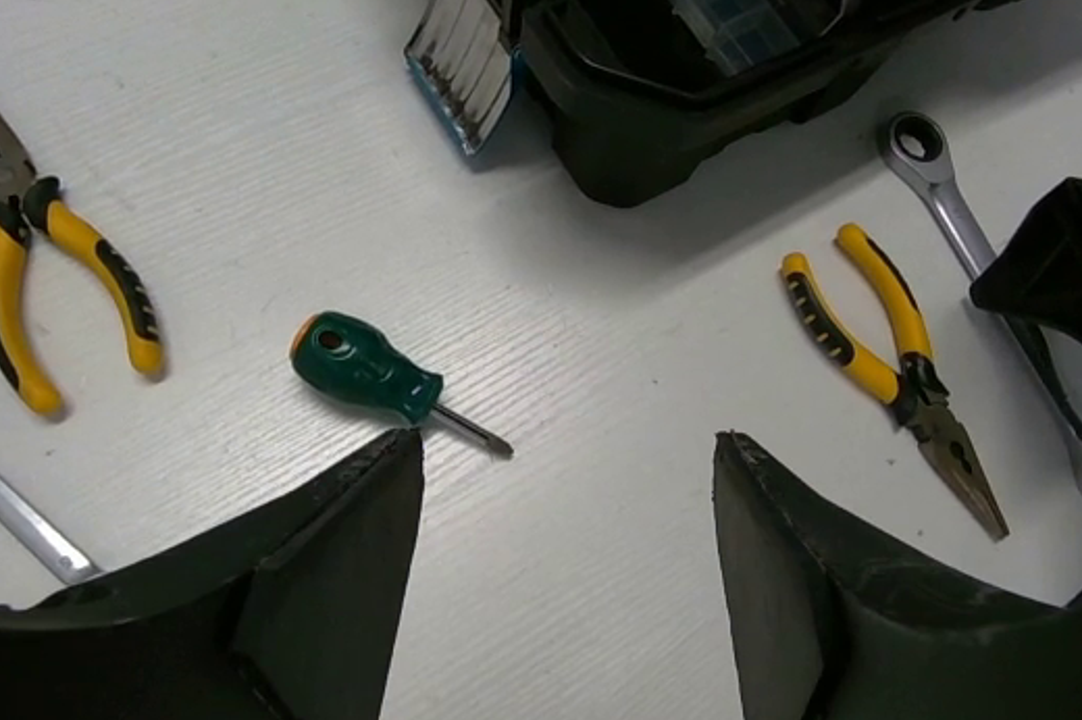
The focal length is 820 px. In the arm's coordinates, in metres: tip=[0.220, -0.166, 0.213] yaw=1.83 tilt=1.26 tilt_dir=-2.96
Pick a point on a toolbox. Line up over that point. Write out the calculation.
Toolbox: at (689, 1)
Where the gripper would land: (473, 571)
Offset right in the picture: about 0.093 m
Offset up in the picture: about 0.288 m
Picture right, in the arm's axes = (cos(yaw), sin(yaw)) = (cos(1.83), sin(1.83)) = (-0.256, 0.967)
Picture up, in the arm's axes = (-sin(yaw), cos(yaw)) = (-0.967, -0.256)
Move = offset right * picture right + offset up * picture up = 0.093 * (-0.256, 0.967) + 0.288 * (-0.967, -0.256) = (-0.302, 0.016) m
Target = tip + move = (0.220, -0.166) + (-0.302, 0.016) = (-0.082, -0.150) m
Distance to move = sqrt((-0.302)^2 + 0.016^2) = 0.302 m
Lined up already (within 0.02 m)? 0.302 >= 0.02, so no
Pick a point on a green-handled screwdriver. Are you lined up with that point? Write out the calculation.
Green-handled screwdriver: at (344, 354)
Where the gripper would land: (473, 571)
Offset right in the picture: about -0.058 m
Offset up in the picture: about 0.078 m
Picture right, in the arm's axes = (cos(yaw), sin(yaw)) = (cos(1.83), sin(1.83)) = (-0.256, 0.967)
Picture up, in the arm's axes = (-sin(yaw), cos(yaw)) = (-0.967, -0.256)
Move = offset right * picture right + offset up * picture up = -0.058 * (-0.256, 0.967) + 0.078 * (-0.967, -0.256) = (-0.061, -0.076) m
Target = tip + move = (0.220, -0.166) + (-0.061, -0.076) = (0.159, -0.242) m
Distance to move = sqrt((-0.061)^2 + (-0.076)^2) = 0.097 m
Lined up (within 0.02 m)? 0.097 >= 0.02, so no
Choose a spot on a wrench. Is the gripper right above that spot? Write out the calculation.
Wrench: at (912, 142)
Where the gripper would land: (473, 571)
Offset right in the picture: about 0.227 m
Offset up in the picture: about 0.236 m
Picture right, in the arm's axes = (cos(yaw), sin(yaw)) = (cos(1.83), sin(1.83)) = (-0.256, 0.967)
Picture up, in the arm's axes = (-sin(yaw), cos(yaw)) = (-0.967, -0.256)
Move = offset right * picture right + offset up * picture up = 0.227 * (-0.256, 0.967) + 0.236 * (-0.967, -0.256) = (-0.286, 0.159) m
Target = tip + move = (0.220, -0.166) + (-0.286, 0.159) = (-0.066, -0.007) m
Distance to move = sqrt((-0.286)^2 + 0.159^2) = 0.327 m
Lined up (within 0.02 m)? 0.327 >= 0.02, so no
